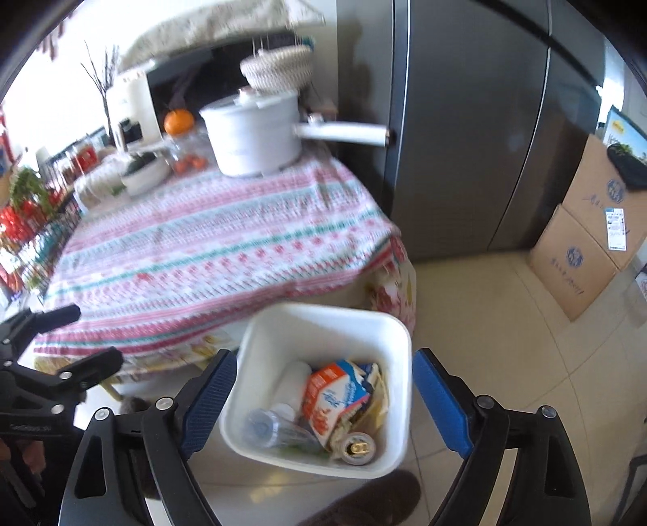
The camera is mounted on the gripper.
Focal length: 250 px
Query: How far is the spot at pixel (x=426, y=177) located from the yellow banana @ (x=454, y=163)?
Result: Can't see any yellow banana
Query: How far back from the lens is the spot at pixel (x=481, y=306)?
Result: 63.9 centimeters
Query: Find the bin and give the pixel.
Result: (x=324, y=316)
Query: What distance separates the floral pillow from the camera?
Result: No floral pillow in this image
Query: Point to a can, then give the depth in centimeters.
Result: (x=358, y=445), 28.7 centimeters
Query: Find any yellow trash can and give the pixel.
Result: Not in view
